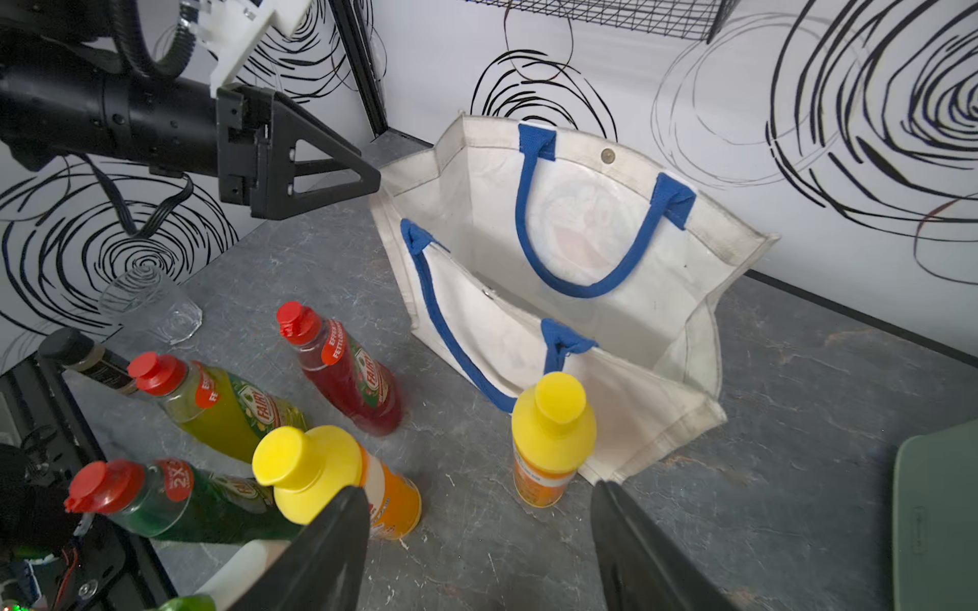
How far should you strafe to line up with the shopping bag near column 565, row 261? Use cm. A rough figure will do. right: 11 cm
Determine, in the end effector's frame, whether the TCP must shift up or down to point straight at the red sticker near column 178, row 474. down
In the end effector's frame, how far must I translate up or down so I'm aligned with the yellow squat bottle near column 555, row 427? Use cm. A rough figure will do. down: 5 cm
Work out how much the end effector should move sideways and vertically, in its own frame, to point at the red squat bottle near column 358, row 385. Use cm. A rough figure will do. left: 12 cm, down: 13 cm
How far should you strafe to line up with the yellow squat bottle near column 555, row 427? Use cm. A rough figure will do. right: 4 cm
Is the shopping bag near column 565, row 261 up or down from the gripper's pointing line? down
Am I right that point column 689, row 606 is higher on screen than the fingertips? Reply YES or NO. NO
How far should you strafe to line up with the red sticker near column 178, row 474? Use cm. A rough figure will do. left: 23 cm
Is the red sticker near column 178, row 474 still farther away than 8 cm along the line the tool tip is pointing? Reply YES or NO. YES
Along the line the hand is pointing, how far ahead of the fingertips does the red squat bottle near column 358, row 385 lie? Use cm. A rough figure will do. around 21 cm
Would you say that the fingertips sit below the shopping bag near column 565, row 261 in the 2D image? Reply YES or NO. YES
